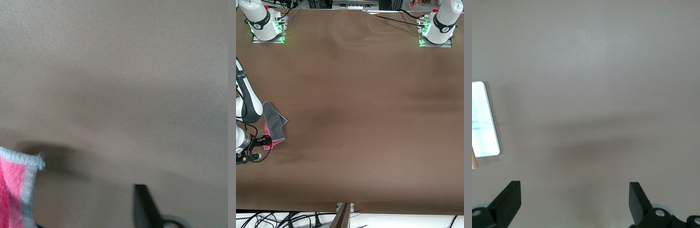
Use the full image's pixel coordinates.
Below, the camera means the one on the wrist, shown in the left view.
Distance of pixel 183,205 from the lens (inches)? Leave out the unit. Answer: 8.4
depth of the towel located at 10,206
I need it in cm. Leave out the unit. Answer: 15.3
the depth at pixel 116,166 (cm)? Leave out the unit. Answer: 20.3
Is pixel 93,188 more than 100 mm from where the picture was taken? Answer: Yes
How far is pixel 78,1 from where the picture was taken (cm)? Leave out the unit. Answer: 17.7
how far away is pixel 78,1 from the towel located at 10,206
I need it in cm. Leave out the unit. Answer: 13.5
